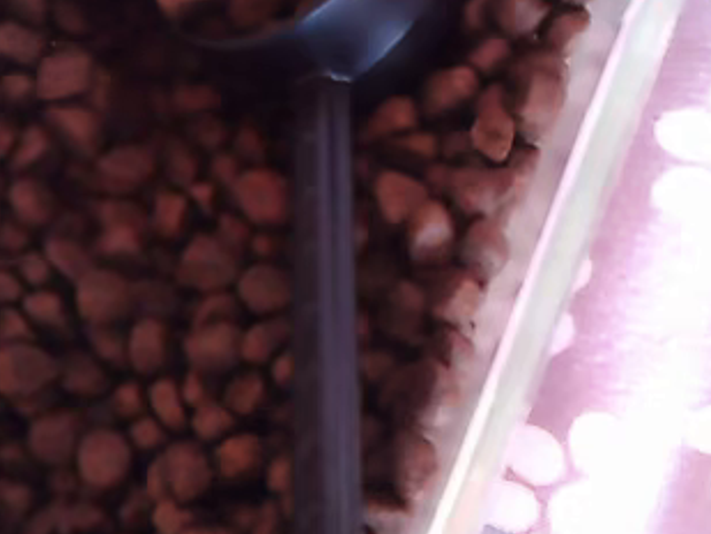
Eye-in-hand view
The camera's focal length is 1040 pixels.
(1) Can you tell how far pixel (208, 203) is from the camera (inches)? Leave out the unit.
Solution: 6.6
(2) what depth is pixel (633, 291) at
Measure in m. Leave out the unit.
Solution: 0.195
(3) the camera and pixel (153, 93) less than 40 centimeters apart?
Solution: Yes.
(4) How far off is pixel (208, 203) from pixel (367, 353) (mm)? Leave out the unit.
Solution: 37
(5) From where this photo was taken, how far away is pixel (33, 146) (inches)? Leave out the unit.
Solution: 6.5
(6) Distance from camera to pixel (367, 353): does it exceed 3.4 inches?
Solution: Yes.
